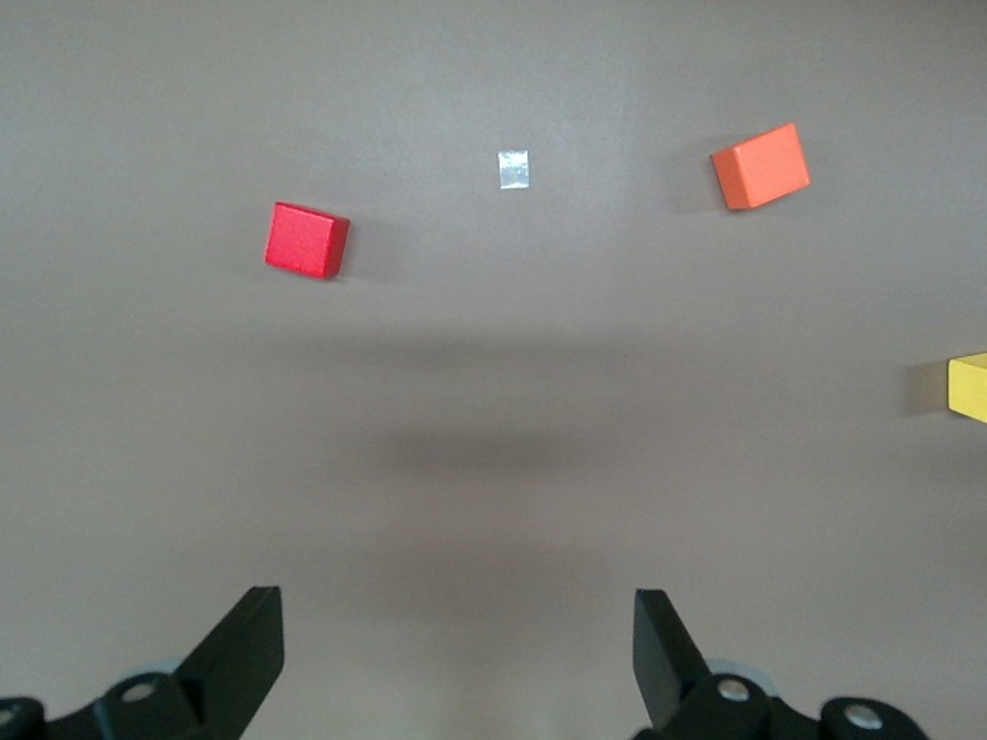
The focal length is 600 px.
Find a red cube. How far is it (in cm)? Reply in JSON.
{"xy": [306, 238], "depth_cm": 46.8}
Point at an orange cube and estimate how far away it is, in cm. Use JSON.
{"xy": [761, 165], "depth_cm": 45.8}
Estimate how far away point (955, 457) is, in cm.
57.0
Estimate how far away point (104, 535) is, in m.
0.576
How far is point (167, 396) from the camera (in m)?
0.544
